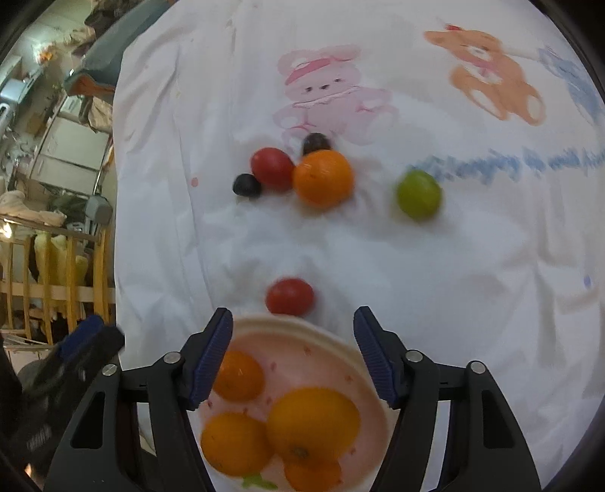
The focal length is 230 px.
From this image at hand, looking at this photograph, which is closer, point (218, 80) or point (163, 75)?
point (218, 80)

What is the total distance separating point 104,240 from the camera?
41.59 inches

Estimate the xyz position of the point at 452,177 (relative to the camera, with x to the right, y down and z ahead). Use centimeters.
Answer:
(10.9, -5.1, 12.7)

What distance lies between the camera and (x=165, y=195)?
0.228 metres

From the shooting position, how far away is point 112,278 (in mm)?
1126

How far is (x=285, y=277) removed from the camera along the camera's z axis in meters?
0.173

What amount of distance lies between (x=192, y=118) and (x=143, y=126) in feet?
0.348

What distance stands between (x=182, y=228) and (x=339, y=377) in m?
0.195

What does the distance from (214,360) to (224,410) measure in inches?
5.79

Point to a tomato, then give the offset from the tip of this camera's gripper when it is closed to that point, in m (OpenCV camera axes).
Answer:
[289,296], offset (-0.004, -0.007, 0.025)

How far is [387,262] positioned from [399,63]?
183mm

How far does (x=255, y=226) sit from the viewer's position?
0.190 meters

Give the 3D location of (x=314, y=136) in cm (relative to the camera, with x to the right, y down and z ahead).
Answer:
(1.6, -9.3, 17.2)

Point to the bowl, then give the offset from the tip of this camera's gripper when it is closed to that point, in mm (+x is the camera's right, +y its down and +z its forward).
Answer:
(303, 324), offset (5, 9, 13)

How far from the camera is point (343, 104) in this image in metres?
0.170

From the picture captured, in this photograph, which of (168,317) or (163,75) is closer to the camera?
(168,317)

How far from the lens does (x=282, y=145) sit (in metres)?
0.191

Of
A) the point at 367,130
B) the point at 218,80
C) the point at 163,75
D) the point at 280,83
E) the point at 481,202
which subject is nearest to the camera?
the point at 481,202

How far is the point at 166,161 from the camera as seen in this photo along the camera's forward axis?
236mm

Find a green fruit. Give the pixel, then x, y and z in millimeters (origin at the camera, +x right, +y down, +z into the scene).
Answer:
(419,194), at (75, -35, 123)
